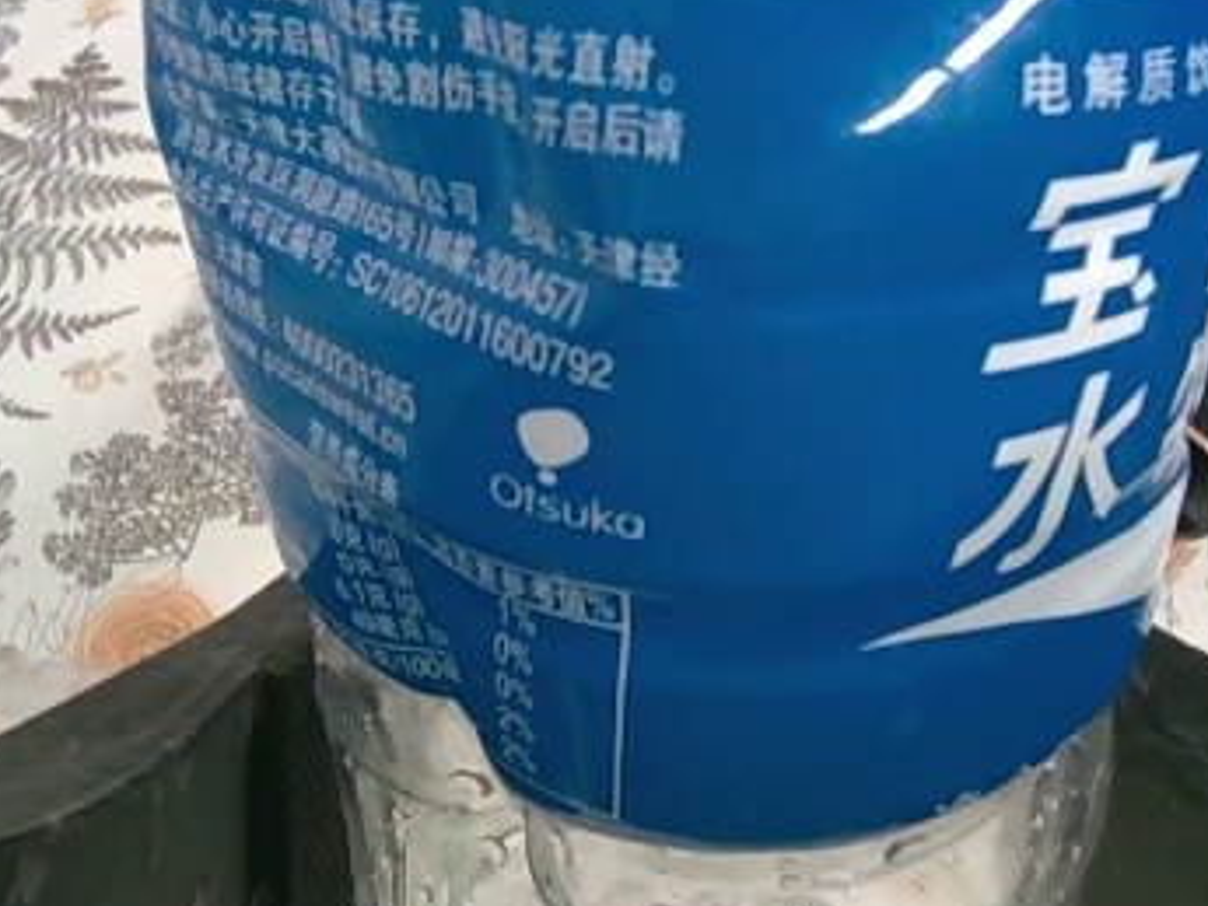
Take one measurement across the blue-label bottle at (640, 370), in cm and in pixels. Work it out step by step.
Real size ≈ 5.3 cm
Opposite edges: (232, 370), (1206, 370)
Size in pixels = 1206 − 232 = 974 px
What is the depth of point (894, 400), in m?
0.062
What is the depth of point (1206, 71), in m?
0.063
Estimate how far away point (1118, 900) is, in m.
0.093
